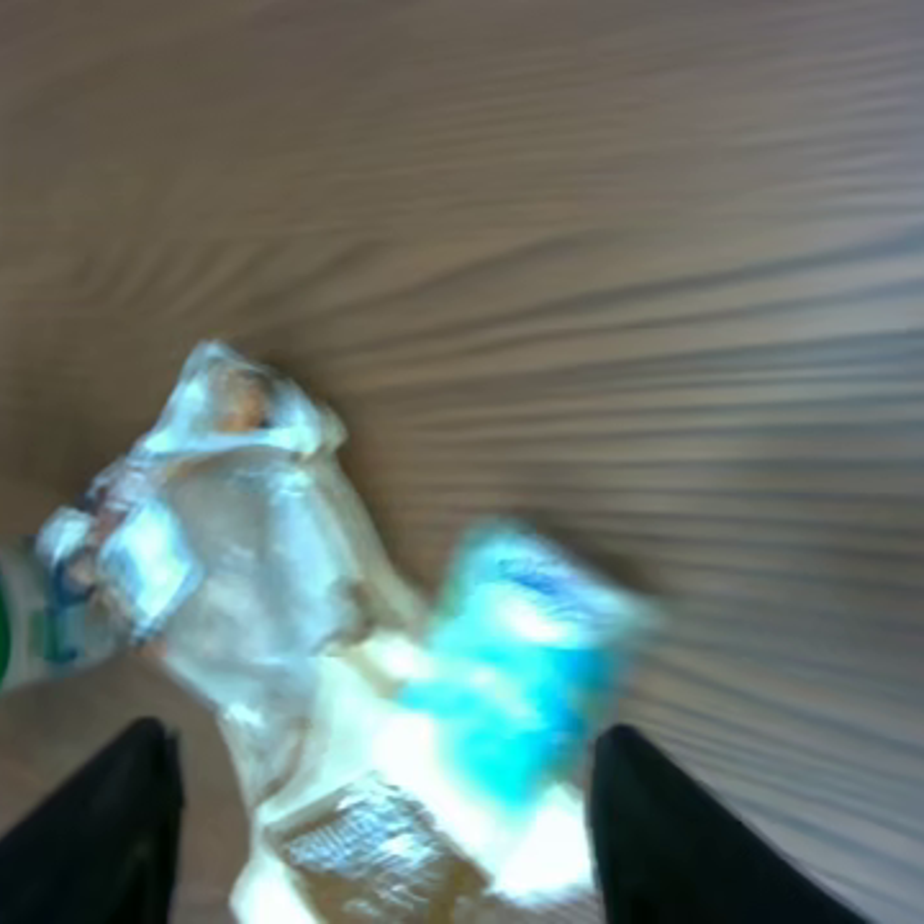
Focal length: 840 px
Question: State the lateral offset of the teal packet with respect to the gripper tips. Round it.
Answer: right by 3 cm

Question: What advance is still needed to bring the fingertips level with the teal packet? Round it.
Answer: 11 cm

